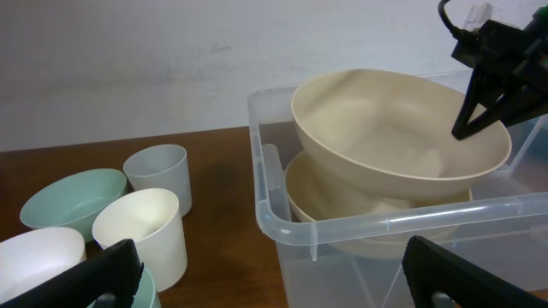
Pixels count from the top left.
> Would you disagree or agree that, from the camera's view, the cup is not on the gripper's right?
agree
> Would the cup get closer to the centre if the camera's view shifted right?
no
